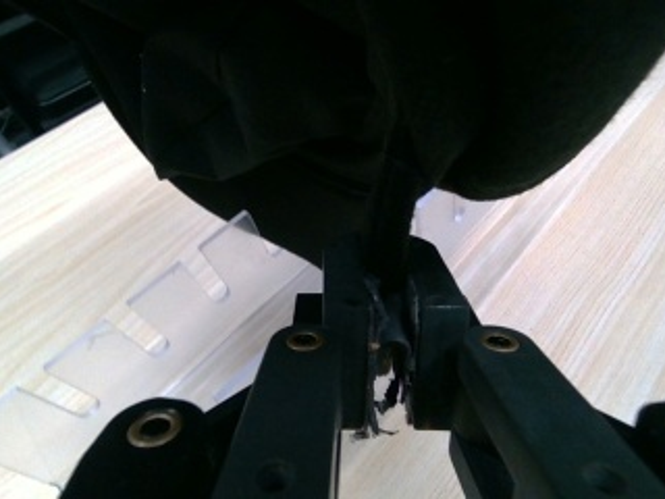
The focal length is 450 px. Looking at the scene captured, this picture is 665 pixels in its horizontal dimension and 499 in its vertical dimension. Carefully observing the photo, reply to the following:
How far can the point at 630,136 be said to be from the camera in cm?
31.3

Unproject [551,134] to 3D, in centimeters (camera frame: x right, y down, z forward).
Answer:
(3.1, -1.6, 6.3)

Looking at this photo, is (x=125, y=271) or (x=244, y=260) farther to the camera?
(x=125, y=271)

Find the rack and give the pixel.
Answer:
[136,333]

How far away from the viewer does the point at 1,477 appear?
0.221 metres

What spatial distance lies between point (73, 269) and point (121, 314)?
0.061 meters

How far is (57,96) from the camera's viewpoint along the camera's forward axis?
3.234 ft

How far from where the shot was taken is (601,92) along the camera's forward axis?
5.6 centimetres

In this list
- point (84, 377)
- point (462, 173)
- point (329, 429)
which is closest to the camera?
point (329, 429)

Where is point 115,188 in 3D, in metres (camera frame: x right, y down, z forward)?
(-0.171, -0.048, 0.356)

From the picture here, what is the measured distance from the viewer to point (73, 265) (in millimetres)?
308

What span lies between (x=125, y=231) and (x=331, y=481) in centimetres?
31.1

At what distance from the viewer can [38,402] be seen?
17.9 cm

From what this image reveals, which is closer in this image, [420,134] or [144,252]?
[420,134]

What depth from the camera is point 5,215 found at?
1.156 ft

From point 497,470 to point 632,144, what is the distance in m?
0.320

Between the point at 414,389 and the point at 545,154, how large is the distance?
0.149 ft

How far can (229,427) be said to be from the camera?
0.065 metres
